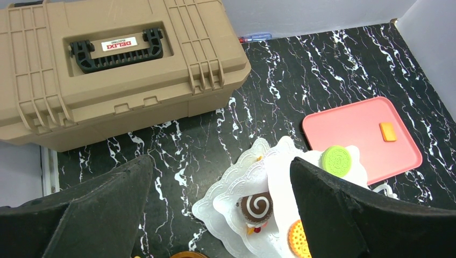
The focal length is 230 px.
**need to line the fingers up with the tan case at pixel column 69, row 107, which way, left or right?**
left

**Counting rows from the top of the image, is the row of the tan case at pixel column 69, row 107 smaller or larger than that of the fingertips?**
smaller

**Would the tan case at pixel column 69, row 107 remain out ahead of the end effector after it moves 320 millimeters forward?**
no

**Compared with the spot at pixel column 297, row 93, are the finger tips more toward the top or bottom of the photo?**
bottom

